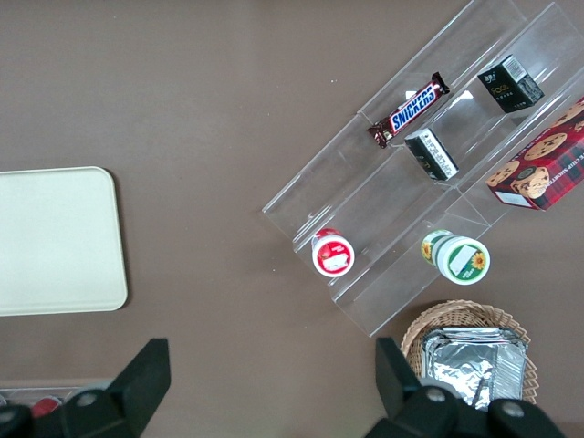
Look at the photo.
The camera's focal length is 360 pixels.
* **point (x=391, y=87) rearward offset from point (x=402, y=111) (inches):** 3.4
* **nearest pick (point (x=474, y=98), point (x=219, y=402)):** point (x=474, y=98)
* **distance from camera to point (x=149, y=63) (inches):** 23.2
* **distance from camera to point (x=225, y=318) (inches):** 25.7
